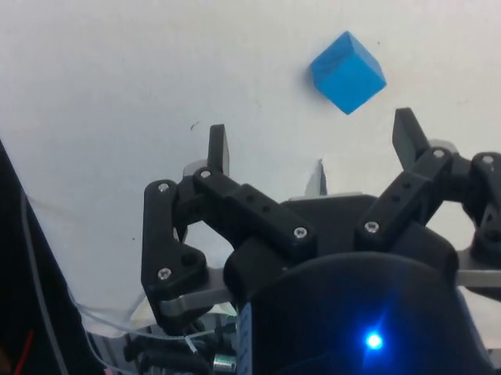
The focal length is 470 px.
Input: Determine the physical width of the blue cube. Answer in inches.
Output: 2.4
